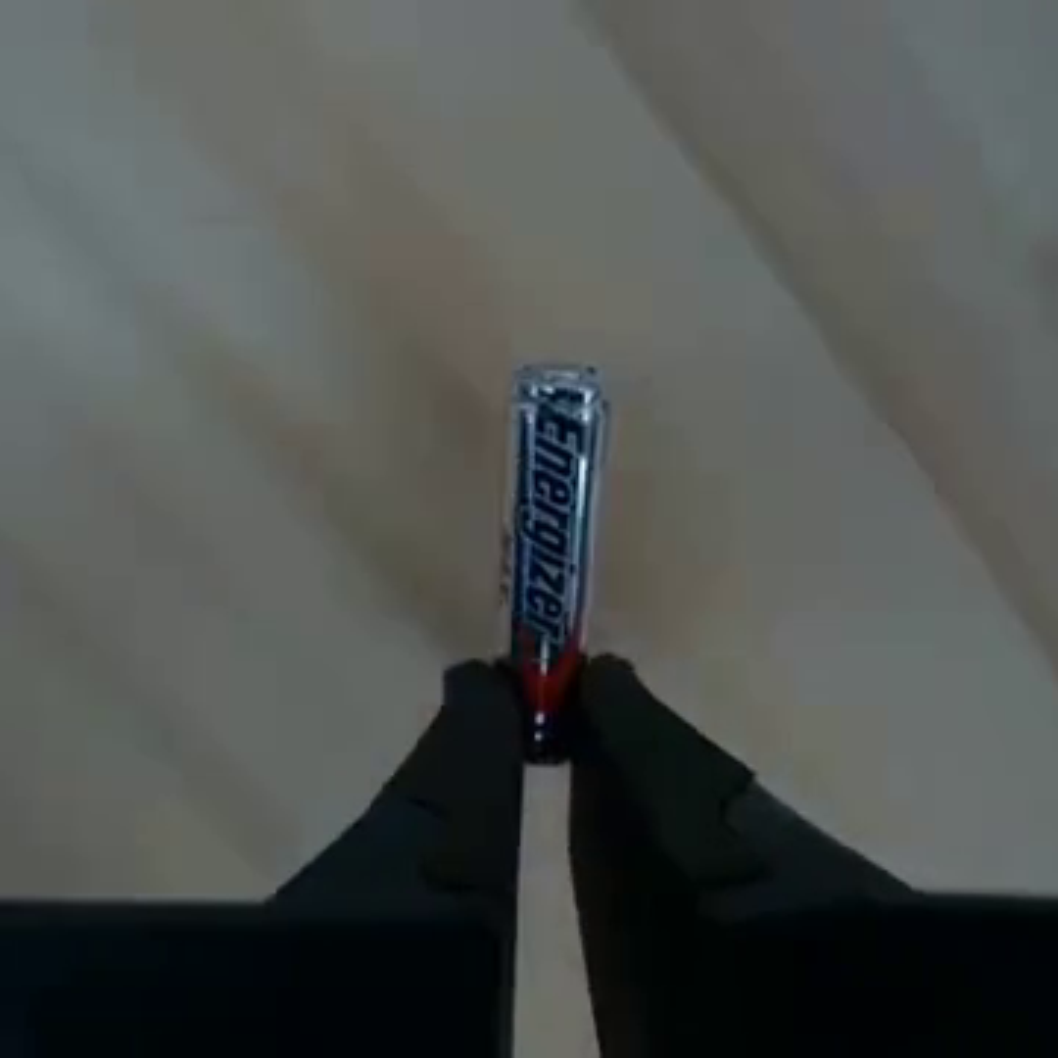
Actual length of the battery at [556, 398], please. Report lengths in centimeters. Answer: 3.7 cm
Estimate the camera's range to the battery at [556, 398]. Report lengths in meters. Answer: 0.091 m
